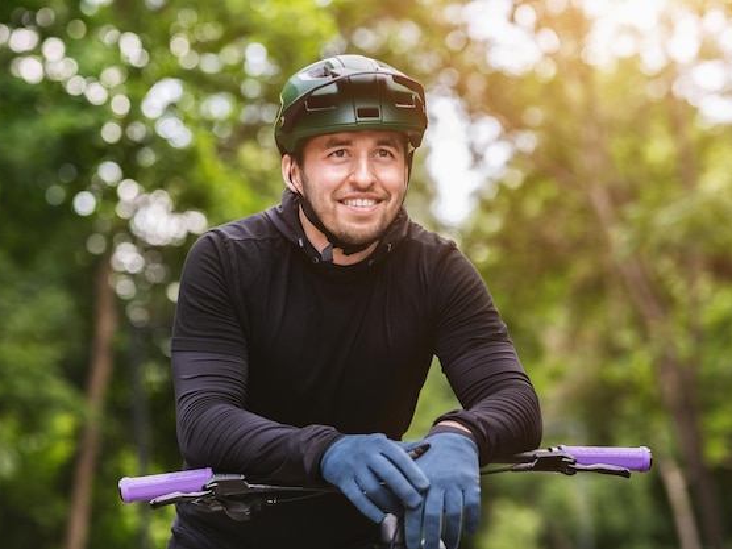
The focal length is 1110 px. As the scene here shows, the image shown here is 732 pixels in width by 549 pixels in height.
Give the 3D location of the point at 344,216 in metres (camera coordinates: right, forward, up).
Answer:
(-0.05, 2.77, 0.14)

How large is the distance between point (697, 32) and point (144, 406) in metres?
12.6

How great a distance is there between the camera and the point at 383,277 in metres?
2.92

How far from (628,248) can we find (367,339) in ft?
38.3

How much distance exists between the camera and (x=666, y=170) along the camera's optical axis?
20218 mm

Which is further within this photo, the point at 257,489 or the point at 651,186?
the point at 651,186

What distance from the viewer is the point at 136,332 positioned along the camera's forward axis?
2178cm

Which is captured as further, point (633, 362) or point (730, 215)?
point (633, 362)

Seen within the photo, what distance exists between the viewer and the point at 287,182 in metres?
2.93

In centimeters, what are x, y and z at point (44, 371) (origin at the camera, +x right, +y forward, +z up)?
(-550, 1885, -167)

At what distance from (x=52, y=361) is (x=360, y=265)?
18.1 meters

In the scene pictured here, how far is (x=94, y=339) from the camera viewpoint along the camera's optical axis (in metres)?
22.8

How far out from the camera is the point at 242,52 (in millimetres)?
19888

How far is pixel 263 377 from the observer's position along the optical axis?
2.86 meters

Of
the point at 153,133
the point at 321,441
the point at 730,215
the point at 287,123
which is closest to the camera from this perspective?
the point at 321,441

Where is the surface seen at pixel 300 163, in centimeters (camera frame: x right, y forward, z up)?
(-17, 283, 28)

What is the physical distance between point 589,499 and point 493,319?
4292cm

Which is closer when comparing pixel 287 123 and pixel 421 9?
pixel 287 123

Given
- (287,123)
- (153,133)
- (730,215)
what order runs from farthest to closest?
1. (153,133)
2. (730,215)
3. (287,123)

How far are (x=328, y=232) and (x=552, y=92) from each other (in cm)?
1534

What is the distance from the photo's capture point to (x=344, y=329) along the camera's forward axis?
2.84 m

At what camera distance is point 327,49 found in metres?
19.9

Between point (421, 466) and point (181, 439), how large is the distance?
730mm
